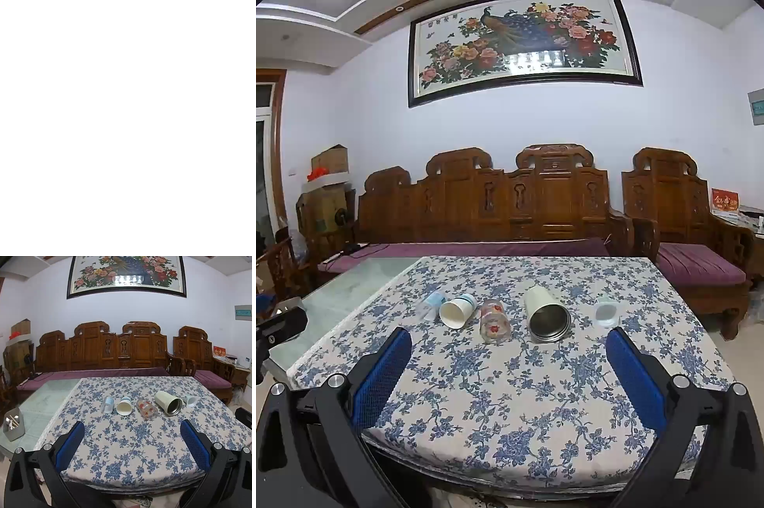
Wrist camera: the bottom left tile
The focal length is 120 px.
**Estimate the distance from the camera to the white paper cup at (124, 406). Reply in plain English.**
The white paper cup at (124, 406) sits about 52.3 cm away.

**depth from camera for the small pale cup at (191, 401)
Reply in plain English.**
Its depth is about 55.5 cm.

**Depth estimate for the carved wooden sofa at (101, 350), please. Reply in plain English.**
About 157.6 cm from the camera.

